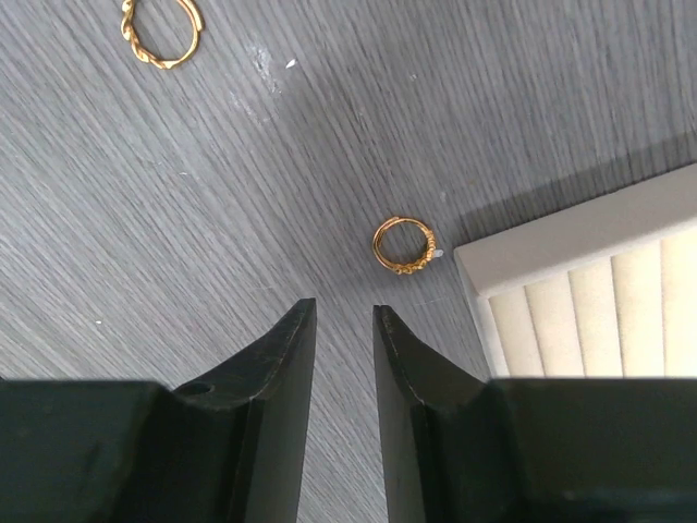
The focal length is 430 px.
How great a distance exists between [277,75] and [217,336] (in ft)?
0.34

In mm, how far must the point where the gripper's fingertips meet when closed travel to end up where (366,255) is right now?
23

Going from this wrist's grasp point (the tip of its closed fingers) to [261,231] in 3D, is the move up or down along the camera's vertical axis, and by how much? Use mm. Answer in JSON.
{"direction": "up", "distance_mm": 28}

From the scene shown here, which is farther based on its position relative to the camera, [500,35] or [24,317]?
[24,317]

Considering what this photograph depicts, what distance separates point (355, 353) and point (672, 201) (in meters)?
0.12

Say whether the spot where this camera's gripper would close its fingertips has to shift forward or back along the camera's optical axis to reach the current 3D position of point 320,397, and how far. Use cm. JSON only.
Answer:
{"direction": "forward", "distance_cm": 4.2}

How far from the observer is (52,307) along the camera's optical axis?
0.541 feet

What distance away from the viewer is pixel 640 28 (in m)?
0.12

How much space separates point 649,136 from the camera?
0.14 metres

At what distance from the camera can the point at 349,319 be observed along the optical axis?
0.17 m

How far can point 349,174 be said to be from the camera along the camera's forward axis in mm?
141

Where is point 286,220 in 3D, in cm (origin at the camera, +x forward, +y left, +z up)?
(14.9, 2.2, 1.4)

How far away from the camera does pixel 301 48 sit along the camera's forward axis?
0.12 meters

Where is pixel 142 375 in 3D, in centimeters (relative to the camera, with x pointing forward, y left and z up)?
(18.3, 9.0, -4.9)

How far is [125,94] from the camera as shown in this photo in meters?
0.13

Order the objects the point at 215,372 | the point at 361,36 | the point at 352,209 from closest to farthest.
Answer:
the point at 215,372, the point at 361,36, the point at 352,209

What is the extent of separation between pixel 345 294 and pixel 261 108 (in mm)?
73

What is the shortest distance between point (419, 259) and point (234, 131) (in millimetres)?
77

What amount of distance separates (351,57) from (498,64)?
44mm

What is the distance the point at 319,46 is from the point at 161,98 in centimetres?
5.0

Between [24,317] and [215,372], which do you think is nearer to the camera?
[215,372]

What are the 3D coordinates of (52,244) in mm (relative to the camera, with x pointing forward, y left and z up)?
(151, 107, 6)

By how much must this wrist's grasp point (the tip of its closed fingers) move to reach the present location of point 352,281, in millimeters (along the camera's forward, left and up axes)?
(12, -4, 10)

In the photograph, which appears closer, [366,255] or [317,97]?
[317,97]

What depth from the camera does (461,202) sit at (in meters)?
0.15

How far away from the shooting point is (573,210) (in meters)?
0.14

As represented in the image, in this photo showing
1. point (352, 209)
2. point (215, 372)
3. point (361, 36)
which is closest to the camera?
point (215, 372)
